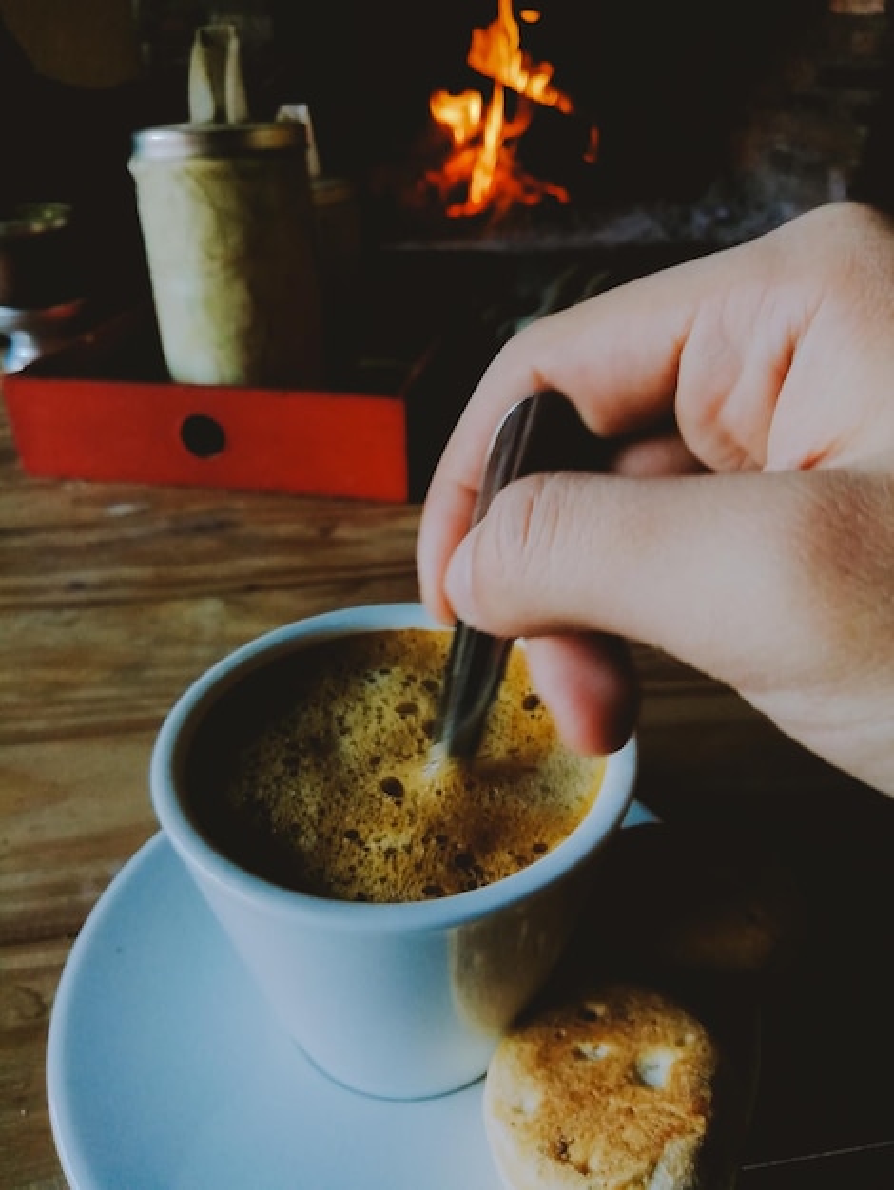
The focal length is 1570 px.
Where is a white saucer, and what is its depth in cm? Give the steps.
Pixel: (219, 1067)
Edge pixels: (59, 987), (493, 1187)
Span in pixels = √((493 - 59)² + (1187 - 987)²) = 478 px
Real span ≈ 9.1 cm
Depth = focal length × real span / span in pixels = 1570 × 9.1 / 478 = 29.9 cm
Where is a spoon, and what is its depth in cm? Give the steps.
Pixel: (506, 462)
Edge pixels: (449, 755), (552, 390)
Span in pixels = √((552 - 449)² + (755 - 390)²) = 379 px
Real span ≈ 8.3 cm
Depth = focal length × real span / span in pixels = 1570 × 8.3 / 379 = 34.4 cm
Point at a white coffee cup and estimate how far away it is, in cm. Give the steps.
Pixel: (383, 953)
Edge pixels: (174, 710), (501, 1033)
Span in pixels = √((501 - 174)² + (1033 - 710)²) = 460 px
Real span ≈ 8.3 cm
Depth = focal length × real span / span in pixels = 1570 × 8.3 / 460 = 28.3 cm
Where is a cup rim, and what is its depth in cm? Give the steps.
Pixel: (341, 907)
Edge pixels: (158, 736), (584, 862)
Span in pixels = √((584 - 158)² + (862 - 736)²) = 444 px
Real span ≈ 8.1 cm
Depth = focal length × real span / span in pixels = 1570 × 8.1 / 444 = 28.6 cm
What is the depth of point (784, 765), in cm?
37.2
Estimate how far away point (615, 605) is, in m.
0.274
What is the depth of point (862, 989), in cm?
31.5
